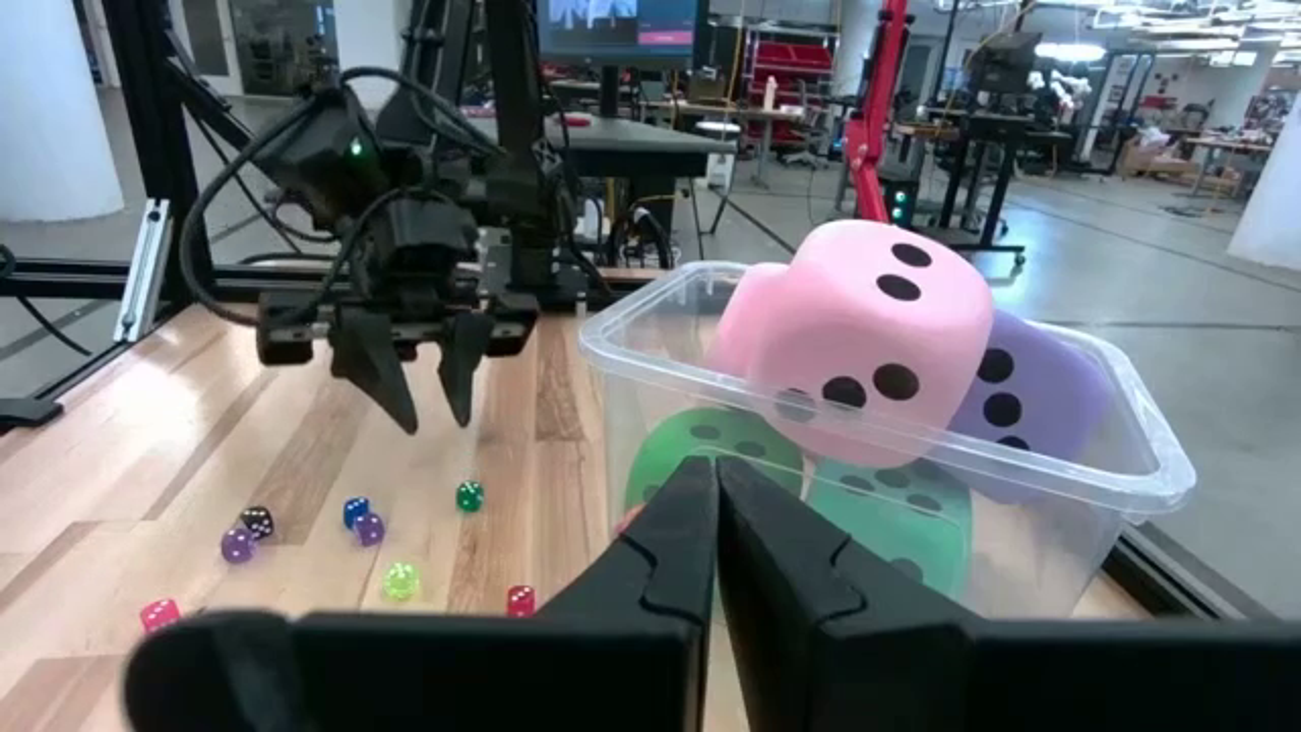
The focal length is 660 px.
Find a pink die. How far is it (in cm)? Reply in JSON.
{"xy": [850, 326], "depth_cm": 24.8}
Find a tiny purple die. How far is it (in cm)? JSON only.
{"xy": [368, 527], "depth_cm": 38.6}
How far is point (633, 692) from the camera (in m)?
0.036
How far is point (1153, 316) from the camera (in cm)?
369.0
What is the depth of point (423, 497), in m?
0.431
